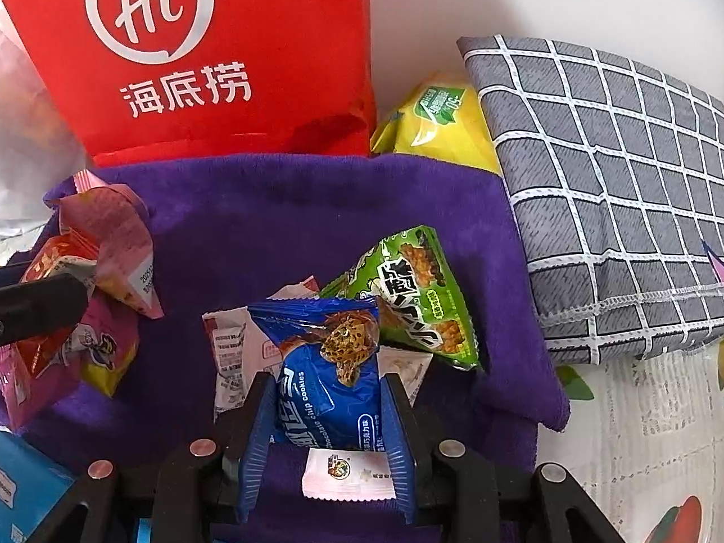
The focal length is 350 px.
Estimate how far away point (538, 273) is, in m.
0.153
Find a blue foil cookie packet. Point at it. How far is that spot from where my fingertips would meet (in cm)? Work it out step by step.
Where the fingertips would meet: at (330, 389), depth ~ 12.9 cm
Blue foil cookie packet: at (327, 342), depth ~ 11.9 cm
Forward = object depth - fingertip depth = 11.9 - 12.9 = -1.0 cm
Right of the fingertips ~ -0.1 cm
Down from the fingertips ~ -2.0 cm
Total distance = sqrt(forward**2 + right**2 + down**2) = sqrt((-1.0)**2 + (-0.1)**2 + (-2.0)**2) = 2.2 cm
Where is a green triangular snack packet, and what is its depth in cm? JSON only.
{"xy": [409, 278], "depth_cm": 13.9}
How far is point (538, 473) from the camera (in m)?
0.063
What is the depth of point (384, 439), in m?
0.102
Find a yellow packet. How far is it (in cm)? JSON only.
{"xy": [440, 123], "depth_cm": 19.5}
